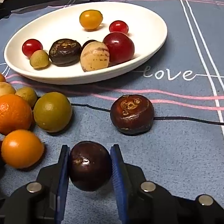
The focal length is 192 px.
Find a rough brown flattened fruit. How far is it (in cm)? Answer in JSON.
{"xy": [132, 114], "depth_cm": 16.5}
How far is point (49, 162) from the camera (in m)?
0.167
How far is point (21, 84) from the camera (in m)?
0.255
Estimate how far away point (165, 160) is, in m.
0.147
